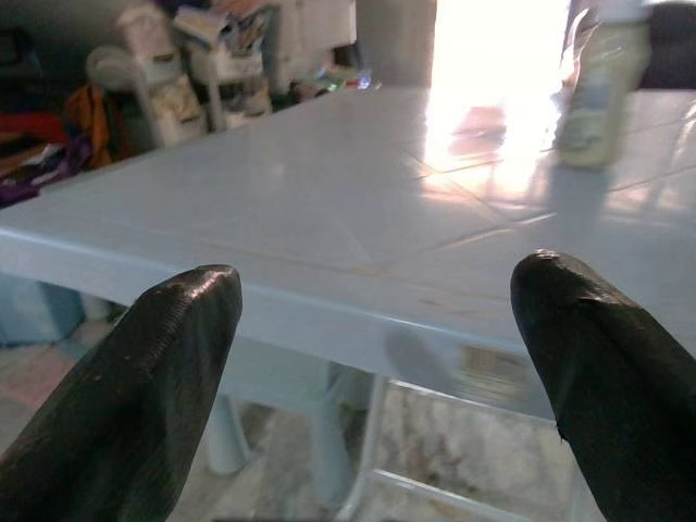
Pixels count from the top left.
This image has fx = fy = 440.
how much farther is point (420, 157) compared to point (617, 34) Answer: 4.9 in
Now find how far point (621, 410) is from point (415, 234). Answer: 9.8 in
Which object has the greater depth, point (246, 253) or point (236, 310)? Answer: Point (246, 253)
